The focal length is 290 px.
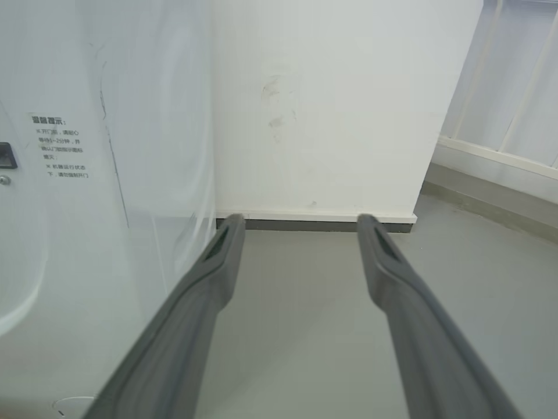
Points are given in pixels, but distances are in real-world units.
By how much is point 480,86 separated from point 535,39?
24.5 cm

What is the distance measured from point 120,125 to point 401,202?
0.896 metres

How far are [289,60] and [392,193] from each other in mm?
522

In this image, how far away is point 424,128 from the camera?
32.75 inches

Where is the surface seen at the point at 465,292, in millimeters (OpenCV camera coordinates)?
(513, 229, 756)

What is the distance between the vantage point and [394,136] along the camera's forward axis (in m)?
0.839

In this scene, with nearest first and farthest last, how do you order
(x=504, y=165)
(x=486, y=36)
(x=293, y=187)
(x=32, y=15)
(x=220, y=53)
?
1. (x=32, y=15)
2. (x=220, y=53)
3. (x=293, y=187)
4. (x=486, y=36)
5. (x=504, y=165)

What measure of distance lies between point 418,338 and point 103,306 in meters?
0.331

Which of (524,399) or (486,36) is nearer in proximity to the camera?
(524,399)

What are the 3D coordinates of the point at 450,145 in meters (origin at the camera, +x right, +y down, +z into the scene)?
(0.833, -0.312, 1.340)

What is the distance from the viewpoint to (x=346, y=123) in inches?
32.09

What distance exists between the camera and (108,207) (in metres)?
0.246

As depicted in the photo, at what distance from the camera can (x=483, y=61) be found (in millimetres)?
1151

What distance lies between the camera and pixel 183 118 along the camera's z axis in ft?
1.464

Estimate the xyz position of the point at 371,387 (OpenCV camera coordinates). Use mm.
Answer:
(177, 343, 538)

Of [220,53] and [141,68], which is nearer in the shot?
[141,68]

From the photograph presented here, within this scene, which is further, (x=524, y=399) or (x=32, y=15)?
(x=524, y=399)

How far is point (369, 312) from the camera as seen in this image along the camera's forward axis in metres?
0.696

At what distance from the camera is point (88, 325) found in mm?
320

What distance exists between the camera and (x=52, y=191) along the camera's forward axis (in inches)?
9.29

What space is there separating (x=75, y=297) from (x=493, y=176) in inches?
63.92

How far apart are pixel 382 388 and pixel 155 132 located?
58.4 cm

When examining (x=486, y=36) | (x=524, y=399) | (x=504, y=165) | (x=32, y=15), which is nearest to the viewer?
(x=32, y=15)
